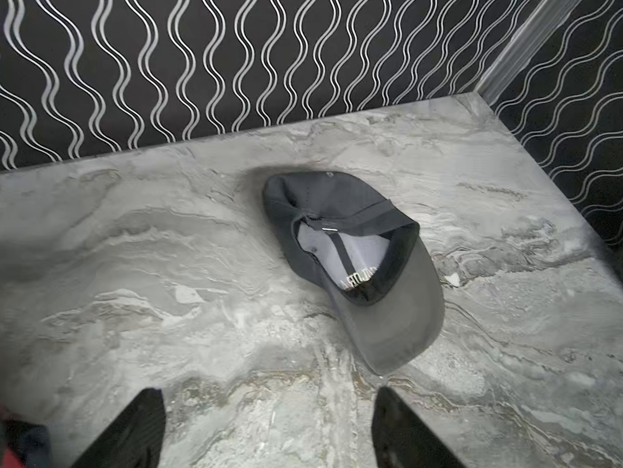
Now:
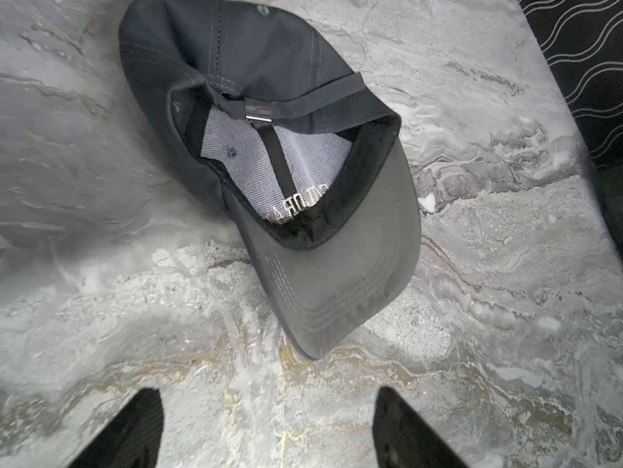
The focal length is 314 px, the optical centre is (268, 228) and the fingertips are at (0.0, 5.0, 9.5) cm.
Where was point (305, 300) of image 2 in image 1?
[367, 338]
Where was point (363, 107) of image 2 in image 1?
[394, 219]
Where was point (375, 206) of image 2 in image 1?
[408, 280]
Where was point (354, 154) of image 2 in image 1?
[391, 247]
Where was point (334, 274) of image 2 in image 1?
[385, 324]
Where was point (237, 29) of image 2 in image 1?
[317, 185]
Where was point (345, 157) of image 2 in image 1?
[386, 249]
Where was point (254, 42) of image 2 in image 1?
[325, 190]
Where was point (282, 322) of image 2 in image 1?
[355, 352]
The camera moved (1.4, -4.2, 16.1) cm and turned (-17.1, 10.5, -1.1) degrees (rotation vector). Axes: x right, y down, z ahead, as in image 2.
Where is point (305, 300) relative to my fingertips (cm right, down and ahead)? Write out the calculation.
Same point in image 1: (367, 338)
Lens distortion: small, but non-square pixels can throw off triangulation
Depth by eye ≈ 21.9 cm
Right of the camera ≈ 2.6 cm
Down from the camera ≈ 4.7 cm
From the fingertips = (right, down, depth) - fingertips = (2.6, 4.7, 21.9) - (0.0, 5.0, 9.5) = (2.6, -0.3, 12.4) cm
Between the fingers? no
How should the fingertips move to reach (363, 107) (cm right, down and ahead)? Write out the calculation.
Same point in image 1: (394, 219)
Lens distortion: small
Corrected for the turn = (394, 219) rotated by (17.1, -10.5, 1.1) degrees = (337, 126)
Parallax in x = 337 - 363 = -26 px
Pixels from centre = 337 - 268 = 69 px
Depth = (focal length * move right - pixels from centre * move ahead) / parallax = (314 * 1.4 - 69 * 16.1) / (-26) = (439.6 - 1110.9) / (-26) = -671.3 / (-26) = 25.8 cm
Right of the camera ≈ 7.8 cm
Down from the camera ≈ -9.3 cm
From the fingertips = (right, down, depth) - fingertips = (7.8, -9.3, 25.8) - (0.0, 5.0, 9.5) = (7.8, -14.3, 16.3) cm
Between the fingers? no
